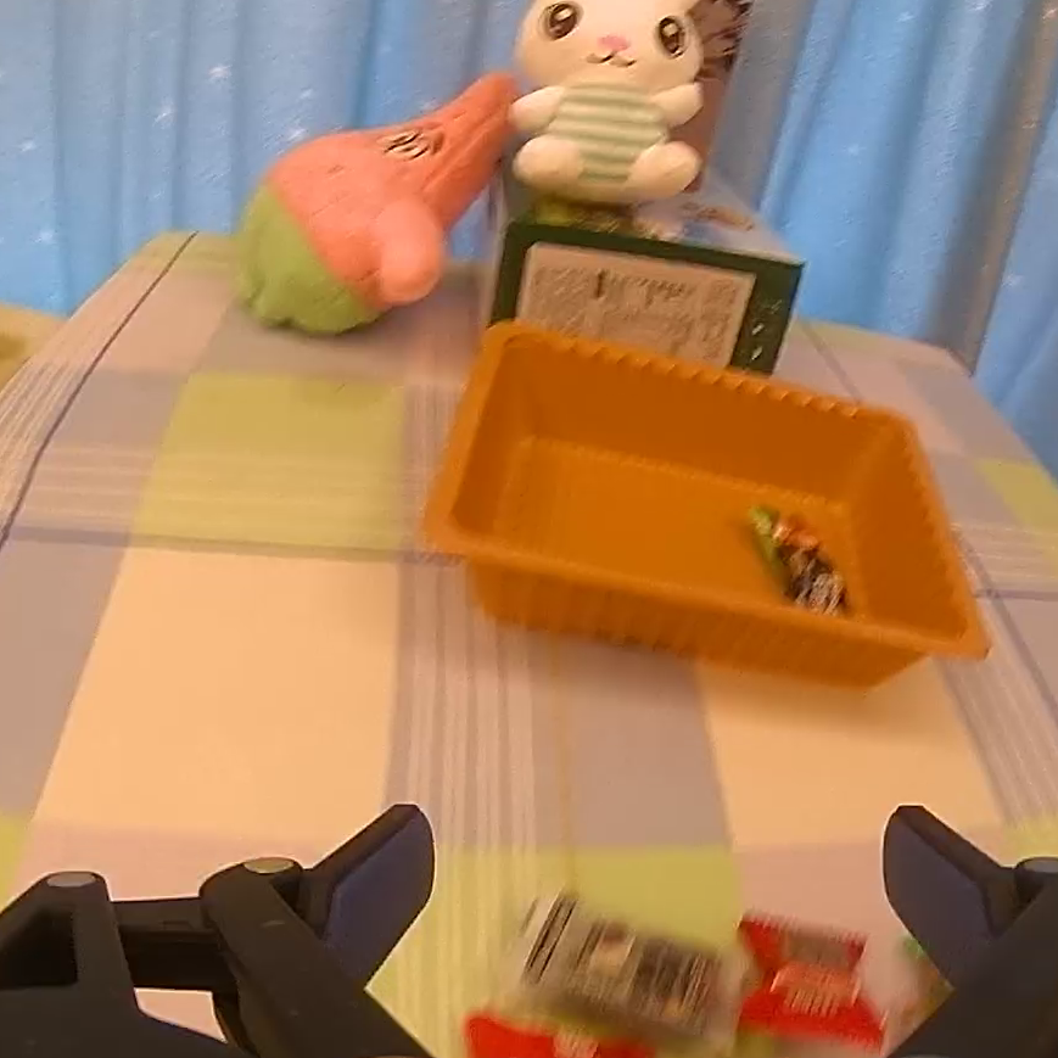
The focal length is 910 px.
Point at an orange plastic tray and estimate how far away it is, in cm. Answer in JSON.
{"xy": [599, 480], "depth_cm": 54.4}
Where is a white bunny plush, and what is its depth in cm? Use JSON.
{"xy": [613, 57], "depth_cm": 50.6}
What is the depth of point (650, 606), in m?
0.414
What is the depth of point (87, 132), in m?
0.844
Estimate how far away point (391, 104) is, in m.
0.829
